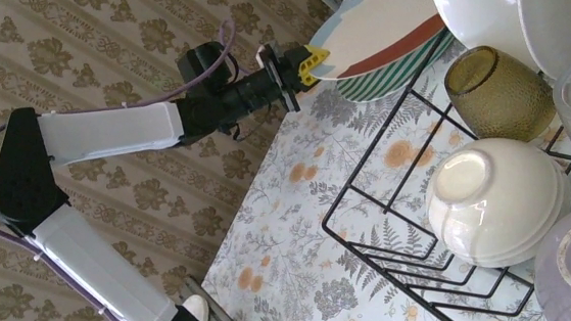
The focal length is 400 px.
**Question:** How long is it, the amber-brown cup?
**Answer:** 9.8 centimetres.

